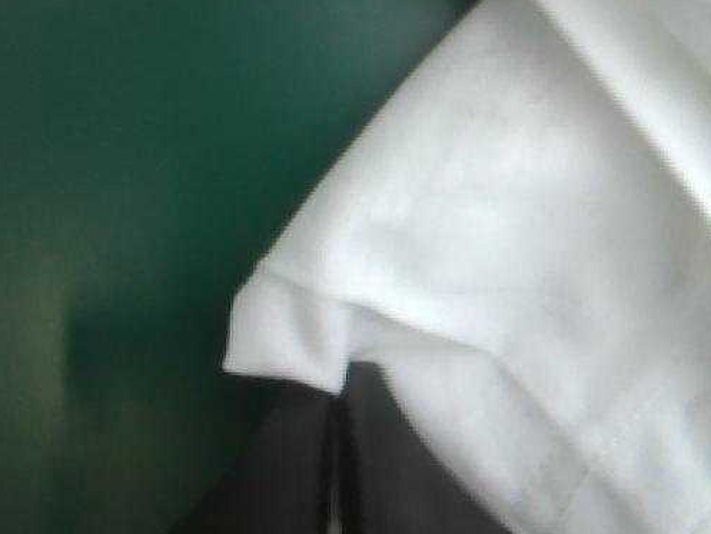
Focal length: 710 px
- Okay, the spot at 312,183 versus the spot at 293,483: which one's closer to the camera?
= spot at 293,483
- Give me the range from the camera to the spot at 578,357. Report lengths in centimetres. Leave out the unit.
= 11.7
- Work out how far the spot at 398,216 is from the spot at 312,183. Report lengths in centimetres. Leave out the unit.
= 1.6
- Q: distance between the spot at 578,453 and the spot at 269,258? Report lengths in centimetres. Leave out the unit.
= 5.9
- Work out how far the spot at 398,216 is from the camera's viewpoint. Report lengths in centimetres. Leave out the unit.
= 11.2
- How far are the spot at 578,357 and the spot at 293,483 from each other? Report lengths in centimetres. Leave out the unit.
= 5.7
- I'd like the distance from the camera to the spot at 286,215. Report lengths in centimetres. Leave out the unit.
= 11.7
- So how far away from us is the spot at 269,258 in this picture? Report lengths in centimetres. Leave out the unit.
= 11.6
